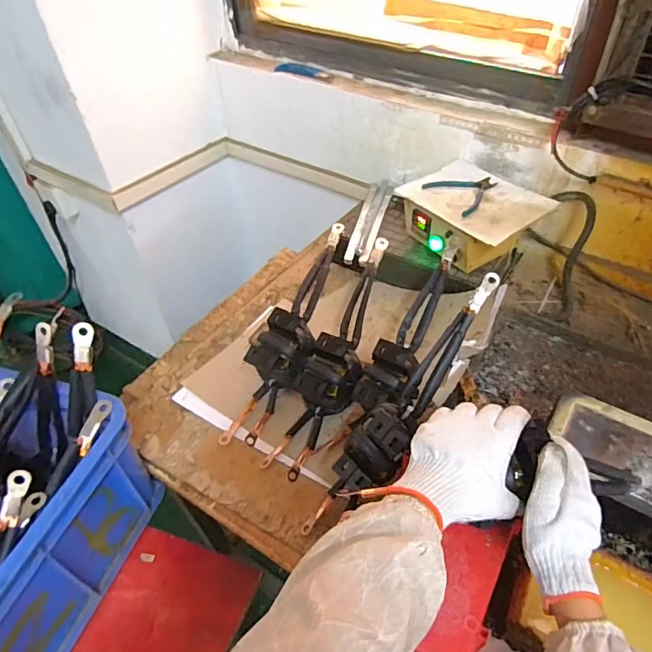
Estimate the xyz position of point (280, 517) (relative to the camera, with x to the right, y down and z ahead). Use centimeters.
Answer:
(-5.9, 26.4, 62.5)

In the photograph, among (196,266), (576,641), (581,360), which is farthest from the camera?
(196,266)

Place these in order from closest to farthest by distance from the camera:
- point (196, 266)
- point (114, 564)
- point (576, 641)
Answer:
point (576, 641) < point (114, 564) < point (196, 266)

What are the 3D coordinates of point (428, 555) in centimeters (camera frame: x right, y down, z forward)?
(7.5, 16.7, 31.8)

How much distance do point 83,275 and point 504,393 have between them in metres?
1.323

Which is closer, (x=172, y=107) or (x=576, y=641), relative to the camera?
(x=576, y=641)

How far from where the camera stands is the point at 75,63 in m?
0.990

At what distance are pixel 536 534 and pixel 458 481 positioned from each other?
0.281 ft

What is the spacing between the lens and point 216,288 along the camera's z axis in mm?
1438

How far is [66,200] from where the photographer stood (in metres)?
1.267

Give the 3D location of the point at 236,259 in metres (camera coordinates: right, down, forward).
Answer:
(-0.254, -0.189, 1.425)

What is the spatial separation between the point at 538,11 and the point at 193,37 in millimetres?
779

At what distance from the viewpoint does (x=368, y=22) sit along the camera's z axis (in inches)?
41.06

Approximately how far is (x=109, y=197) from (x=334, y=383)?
796 millimetres

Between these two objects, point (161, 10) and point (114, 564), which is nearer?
point (114, 564)

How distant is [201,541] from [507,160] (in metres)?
1.005

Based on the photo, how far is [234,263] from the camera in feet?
4.682

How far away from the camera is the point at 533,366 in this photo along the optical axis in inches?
29.63

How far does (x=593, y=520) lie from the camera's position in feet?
1.295

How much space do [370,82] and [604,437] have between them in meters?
0.907

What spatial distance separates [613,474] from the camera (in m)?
0.506

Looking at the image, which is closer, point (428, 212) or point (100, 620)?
point (100, 620)

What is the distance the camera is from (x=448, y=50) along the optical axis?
3.180ft
